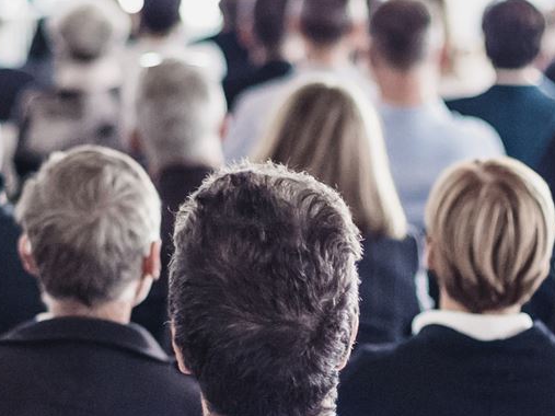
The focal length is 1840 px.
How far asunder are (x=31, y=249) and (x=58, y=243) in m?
0.06

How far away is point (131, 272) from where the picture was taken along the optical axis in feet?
8.09

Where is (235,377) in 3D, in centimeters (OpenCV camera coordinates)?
(-4, 15, 168)

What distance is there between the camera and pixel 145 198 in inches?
98.2

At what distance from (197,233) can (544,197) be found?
3.53 ft

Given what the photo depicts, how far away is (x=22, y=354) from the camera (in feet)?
7.53

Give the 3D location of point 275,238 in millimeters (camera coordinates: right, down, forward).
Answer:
(-2, 28, 1702)

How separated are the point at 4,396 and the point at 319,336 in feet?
2.26

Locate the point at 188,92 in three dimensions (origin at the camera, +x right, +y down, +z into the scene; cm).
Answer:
(-19, -25, 390)

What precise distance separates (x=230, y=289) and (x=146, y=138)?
229 cm

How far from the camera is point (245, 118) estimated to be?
4947 mm

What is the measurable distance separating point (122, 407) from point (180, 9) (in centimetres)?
399

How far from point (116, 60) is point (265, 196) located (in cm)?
354

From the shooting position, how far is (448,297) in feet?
8.61

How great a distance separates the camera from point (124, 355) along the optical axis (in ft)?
7.59

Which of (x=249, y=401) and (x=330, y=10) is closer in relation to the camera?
(x=249, y=401)

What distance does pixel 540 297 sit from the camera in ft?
12.4

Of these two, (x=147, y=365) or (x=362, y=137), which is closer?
(x=147, y=365)

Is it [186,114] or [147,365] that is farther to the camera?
[186,114]

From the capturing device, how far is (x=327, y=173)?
3481 millimetres

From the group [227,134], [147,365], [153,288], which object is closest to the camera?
[147,365]

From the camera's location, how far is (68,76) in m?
5.09

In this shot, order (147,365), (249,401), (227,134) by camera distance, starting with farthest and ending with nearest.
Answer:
(227,134)
(147,365)
(249,401)
